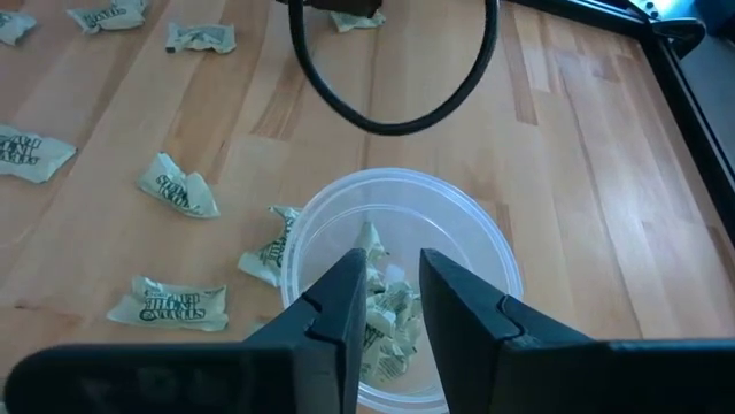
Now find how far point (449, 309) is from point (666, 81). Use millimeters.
~523 millimeters

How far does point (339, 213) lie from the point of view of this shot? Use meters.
The depth is 0.183 meters.

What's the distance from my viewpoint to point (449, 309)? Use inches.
That's 3.1 inches.

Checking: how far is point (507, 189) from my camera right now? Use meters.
Point (507, 189) sits about 0.308 meters away.

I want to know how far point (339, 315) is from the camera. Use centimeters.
Close to 6.8 centimeters.

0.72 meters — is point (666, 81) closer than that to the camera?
Yes

